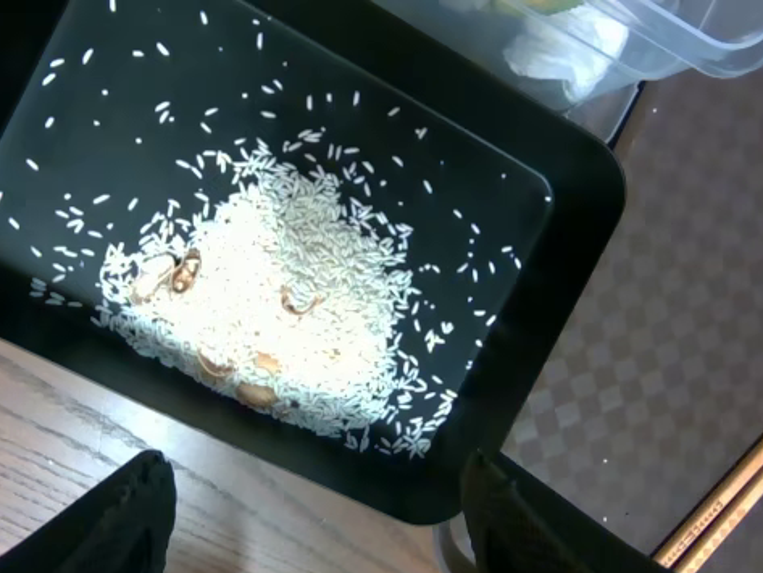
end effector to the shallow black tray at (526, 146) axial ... 18 cm
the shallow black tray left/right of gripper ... right
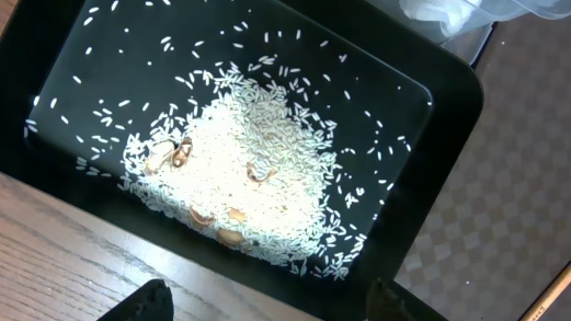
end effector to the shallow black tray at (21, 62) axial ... 15 cm
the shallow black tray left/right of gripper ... left
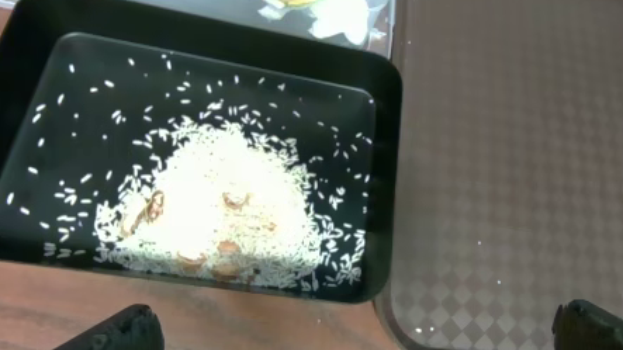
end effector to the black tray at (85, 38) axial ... 28 cm
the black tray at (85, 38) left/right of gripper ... left
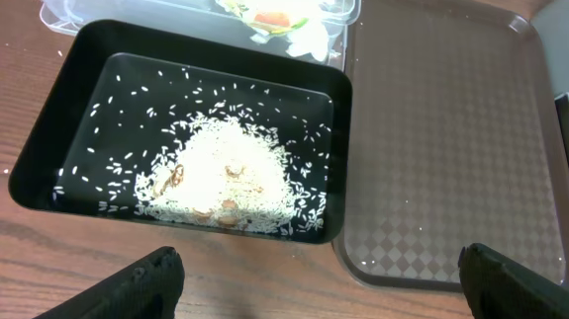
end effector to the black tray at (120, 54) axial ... 28 cm
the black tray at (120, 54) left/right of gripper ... left
